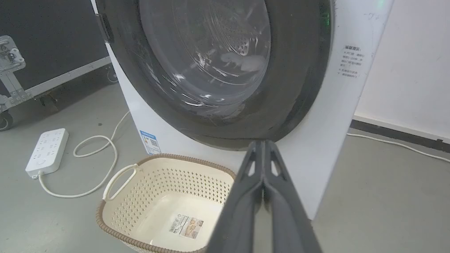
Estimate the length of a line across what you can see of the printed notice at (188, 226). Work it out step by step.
Real span ≈ 8.2 cm
Endpoints: (172, 222), (199, 230)
Apparent span = √((199 − 172)² + (230 − 222)²) = 28 px
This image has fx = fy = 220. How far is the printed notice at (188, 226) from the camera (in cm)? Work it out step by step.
Depth = focal length × real span ÷ apparent span = 220 × 8.2 ÷ 28 = 64.4 cm
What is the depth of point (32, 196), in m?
0.670
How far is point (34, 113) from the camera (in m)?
1.046
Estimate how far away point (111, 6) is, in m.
0.435
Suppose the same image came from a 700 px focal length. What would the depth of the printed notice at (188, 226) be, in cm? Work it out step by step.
Depth = focal length × real span ÷ apparent span = 700 × 8.2 ÷ 28 = 205.0 cm
